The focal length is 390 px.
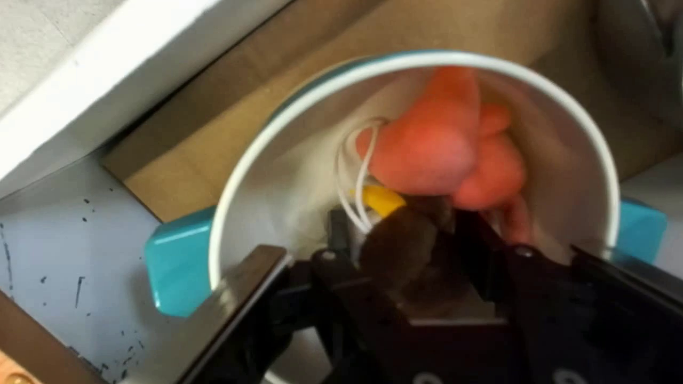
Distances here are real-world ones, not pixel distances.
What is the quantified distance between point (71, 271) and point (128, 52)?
0.311ft

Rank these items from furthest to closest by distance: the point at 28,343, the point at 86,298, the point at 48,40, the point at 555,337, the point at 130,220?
the point at 48,40 → the point at 130,220 → the point at 86,298 → the point at 28,343 → the point at 555,337

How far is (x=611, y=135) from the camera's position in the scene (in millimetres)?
171

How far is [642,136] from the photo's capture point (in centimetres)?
17.1

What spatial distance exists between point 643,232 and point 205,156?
17.5 cm

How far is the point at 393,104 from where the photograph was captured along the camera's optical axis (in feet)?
0.52

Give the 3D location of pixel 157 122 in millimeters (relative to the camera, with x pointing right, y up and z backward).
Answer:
(-79, 30, -170)

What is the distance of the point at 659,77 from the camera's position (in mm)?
120

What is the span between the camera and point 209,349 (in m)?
0.08

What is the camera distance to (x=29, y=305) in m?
0.12

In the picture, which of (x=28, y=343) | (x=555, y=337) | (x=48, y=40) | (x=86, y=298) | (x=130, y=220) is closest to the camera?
(x=555, y=337)

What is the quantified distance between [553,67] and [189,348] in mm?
162

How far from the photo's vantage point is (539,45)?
0.501 ft

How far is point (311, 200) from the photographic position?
0.554ft

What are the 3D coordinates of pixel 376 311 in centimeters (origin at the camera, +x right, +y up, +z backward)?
(0.8, -2.7, -8.8)

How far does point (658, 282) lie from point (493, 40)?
3.93 inches

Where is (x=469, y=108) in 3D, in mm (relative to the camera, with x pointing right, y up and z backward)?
(43, 28, -131)

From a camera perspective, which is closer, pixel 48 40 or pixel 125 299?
pixel 125 299

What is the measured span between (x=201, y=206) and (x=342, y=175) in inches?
2.78

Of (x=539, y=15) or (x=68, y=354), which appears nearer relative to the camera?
(x=68, y=354)

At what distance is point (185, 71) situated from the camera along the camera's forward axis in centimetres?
13.9

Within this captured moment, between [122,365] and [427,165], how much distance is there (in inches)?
5.09

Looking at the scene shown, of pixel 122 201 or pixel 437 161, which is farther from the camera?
pixel 122 201
